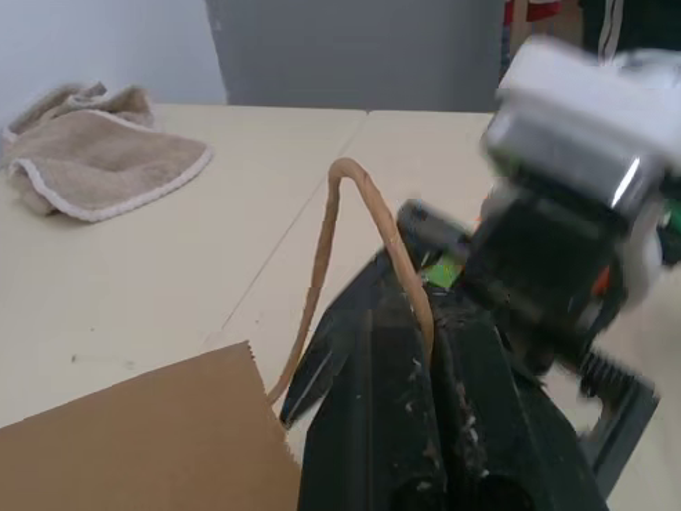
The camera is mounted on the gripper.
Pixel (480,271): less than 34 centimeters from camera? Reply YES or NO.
YES
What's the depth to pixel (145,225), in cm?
54.5
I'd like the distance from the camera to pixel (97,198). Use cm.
57.6
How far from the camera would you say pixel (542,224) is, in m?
0.137
